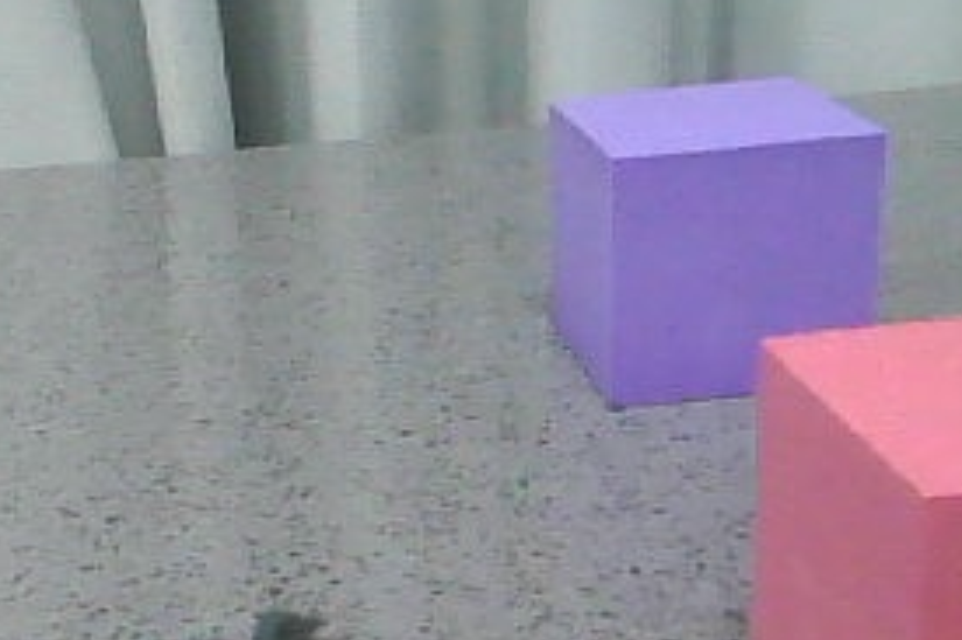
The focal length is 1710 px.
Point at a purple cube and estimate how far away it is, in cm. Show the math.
Location: (711, 208)
Edge pixels: (553, 245), (878, 239)
Size in the image = √((878 − 553)² + (245 − 239)²) = 325 px
Actual size ≈ 7.7 cm
Distance = focal length × actual size / size in the image = 1710 × 7.7 / 325 = 40.5 cm
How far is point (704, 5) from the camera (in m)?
0.653
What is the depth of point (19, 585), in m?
0.338
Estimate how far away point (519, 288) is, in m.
0.476
